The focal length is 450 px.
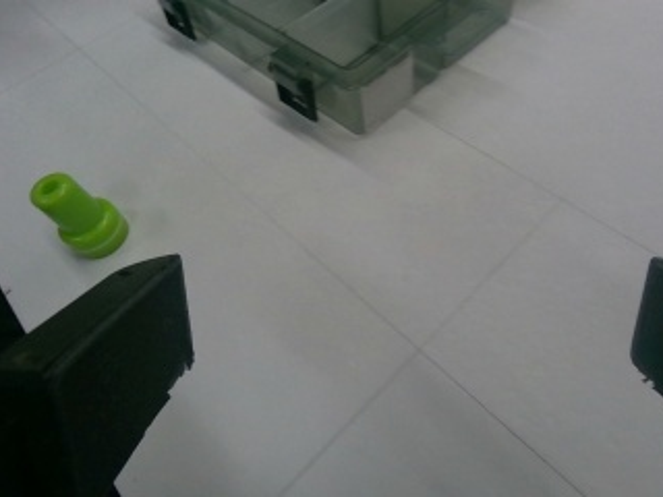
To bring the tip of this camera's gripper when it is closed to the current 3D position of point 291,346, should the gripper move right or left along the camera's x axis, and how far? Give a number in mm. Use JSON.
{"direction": "left", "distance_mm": 34}

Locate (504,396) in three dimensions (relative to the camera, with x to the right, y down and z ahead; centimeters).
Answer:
(6.1, 5.2, 15.4)

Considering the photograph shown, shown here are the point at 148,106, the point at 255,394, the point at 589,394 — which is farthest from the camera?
the point at 148,106

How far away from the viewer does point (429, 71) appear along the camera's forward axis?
0.229m

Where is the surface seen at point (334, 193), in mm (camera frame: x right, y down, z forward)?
(2, -26, 214)

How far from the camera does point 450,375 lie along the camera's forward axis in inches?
6.33

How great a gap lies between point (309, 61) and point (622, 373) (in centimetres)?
17.9

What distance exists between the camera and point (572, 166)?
0.196 metres

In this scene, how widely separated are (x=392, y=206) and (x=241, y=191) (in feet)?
0.246

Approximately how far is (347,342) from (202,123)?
154mm

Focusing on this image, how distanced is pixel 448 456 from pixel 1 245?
0.757 feet

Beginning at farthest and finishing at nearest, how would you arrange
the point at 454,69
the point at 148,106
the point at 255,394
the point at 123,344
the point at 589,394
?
the point at 148,106 → the point at 454,69 → the point at 255,394 → the point at 589,394 → the point at 123,344

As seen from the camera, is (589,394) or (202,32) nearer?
(589,394)

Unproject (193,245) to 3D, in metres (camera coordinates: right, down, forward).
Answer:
(-0.063, -0.001, 0.213)

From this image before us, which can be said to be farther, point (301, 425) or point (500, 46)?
point (500, 46)

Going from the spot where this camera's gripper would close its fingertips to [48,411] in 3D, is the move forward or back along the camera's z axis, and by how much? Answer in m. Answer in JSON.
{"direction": "back", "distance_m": 0.053}

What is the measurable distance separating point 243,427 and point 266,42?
0.575 ft

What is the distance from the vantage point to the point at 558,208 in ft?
0.614

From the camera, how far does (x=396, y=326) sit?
0.573ft

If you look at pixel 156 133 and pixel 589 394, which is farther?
pixel 156 133

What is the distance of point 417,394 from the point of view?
16.0 cm

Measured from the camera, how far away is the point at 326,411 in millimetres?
164

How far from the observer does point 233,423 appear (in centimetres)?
16.8

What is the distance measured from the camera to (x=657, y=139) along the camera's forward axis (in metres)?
0.196

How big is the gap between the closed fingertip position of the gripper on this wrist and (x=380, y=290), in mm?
73

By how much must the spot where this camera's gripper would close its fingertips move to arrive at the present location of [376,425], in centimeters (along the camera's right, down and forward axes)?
(-0.2, 5.6, 4.6)

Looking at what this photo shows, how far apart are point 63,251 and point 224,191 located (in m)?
0.081
